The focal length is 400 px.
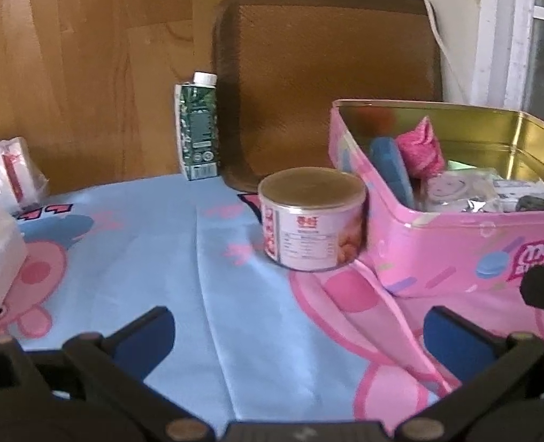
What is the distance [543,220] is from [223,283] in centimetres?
23.4

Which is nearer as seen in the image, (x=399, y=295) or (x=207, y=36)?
(x=399, y=295)

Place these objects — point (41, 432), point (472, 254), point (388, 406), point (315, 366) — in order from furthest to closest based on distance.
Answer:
point (472, 254)
point (315, 366)
point (388, 406)
point (41, 432)

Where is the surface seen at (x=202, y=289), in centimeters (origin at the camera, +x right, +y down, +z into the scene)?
(-5.0, 4.9, 28.2)

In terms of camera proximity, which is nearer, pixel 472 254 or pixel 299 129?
pixel 472 254

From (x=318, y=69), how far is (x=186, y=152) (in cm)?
21.0

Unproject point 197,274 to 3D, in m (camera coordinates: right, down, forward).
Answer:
(-0.057, 0.040, 0.298)

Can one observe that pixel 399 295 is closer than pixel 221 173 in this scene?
Yes

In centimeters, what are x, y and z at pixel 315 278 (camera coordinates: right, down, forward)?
(3.1, 4.2, 28.6)

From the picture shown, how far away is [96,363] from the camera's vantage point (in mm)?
79

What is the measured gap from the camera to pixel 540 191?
340 mm

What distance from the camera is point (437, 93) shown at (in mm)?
588

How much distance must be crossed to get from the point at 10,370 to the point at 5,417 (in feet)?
0.080

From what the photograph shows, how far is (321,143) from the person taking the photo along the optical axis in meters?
0.551

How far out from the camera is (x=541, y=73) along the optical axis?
52.1cm

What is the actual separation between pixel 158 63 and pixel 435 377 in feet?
1.521

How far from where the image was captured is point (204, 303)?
26.8 cm

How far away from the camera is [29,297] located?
27.0 centimetres

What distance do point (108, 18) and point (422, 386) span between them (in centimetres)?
50.0

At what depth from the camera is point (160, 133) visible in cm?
51.5

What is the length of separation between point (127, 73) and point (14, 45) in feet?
0.543

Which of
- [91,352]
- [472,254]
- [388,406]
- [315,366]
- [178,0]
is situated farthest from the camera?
[178,0]

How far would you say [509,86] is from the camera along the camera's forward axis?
0.585 meters
